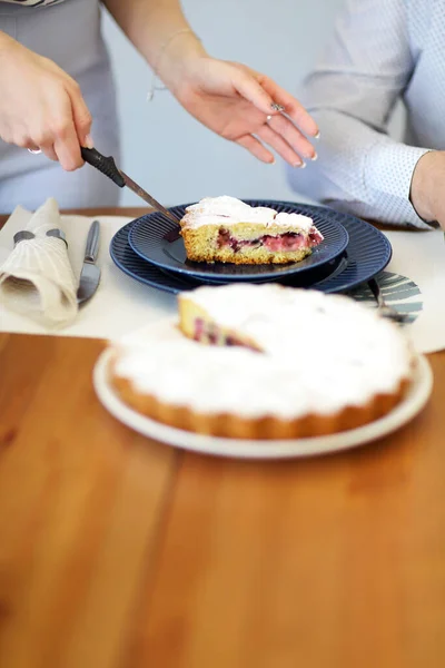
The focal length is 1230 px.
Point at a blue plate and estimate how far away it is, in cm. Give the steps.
Location: (322, 278)
Edge pixels: (119, 267), (391, 254)
Span in pixels = √((391 - 119)² + (267 - 254)²) = 272 px
Real span ≈ 26.1 cm
Distance = focal length × real span / span in pixels = 1230 × 26.1 / 272 = 118.0 cm
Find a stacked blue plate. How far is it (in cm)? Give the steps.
Location: (315, 271)
Edge pixels: (112, 255), (391, 253)
Span in pixels = √((391 - 112)² + (255 - 253)²) = 279 px
Real span ≈ 26.9 cm
Distance = focal length × real span / span in pixels = 1230 × 26.9 / 279 = 118.6 cm
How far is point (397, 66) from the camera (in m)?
1.526
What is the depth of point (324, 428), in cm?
87.5
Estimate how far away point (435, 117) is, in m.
1.526
